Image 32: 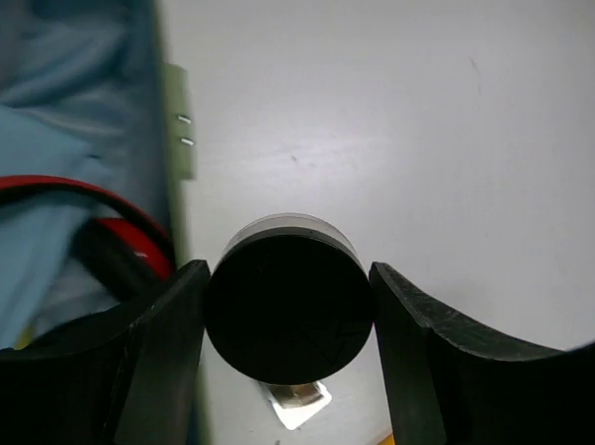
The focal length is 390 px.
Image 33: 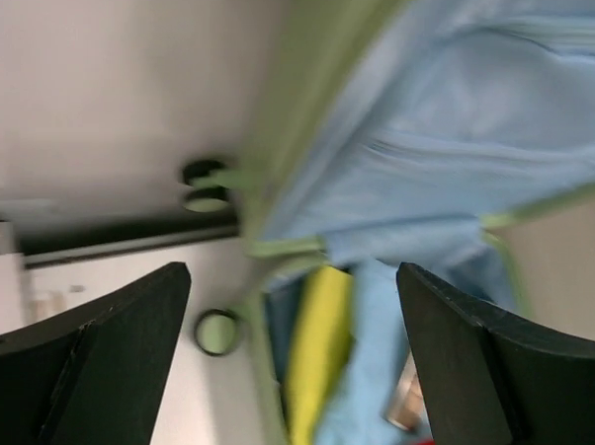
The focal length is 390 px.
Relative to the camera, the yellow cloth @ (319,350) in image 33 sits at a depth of 451 millimetres.
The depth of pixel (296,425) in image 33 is 430 millimetres.
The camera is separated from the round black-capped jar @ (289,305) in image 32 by 136 millimetres.
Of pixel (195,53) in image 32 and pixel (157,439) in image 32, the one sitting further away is pixel (195,53) in image 32.
